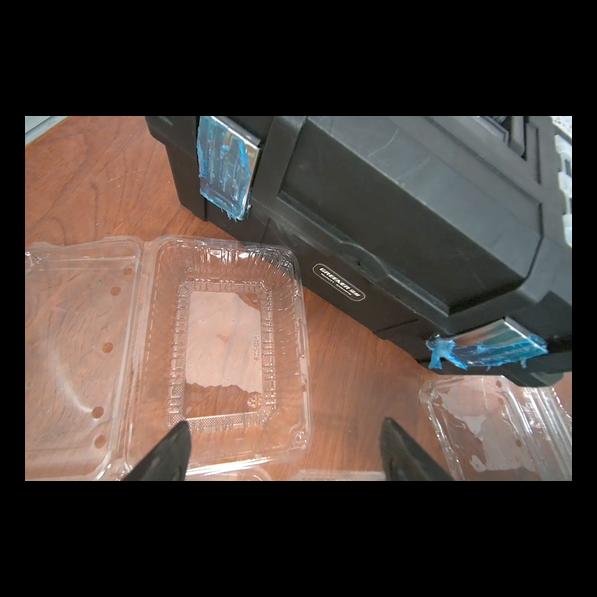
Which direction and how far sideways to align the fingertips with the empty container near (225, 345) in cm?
left by 6.5 cm
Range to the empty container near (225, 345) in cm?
around 23.9 cm
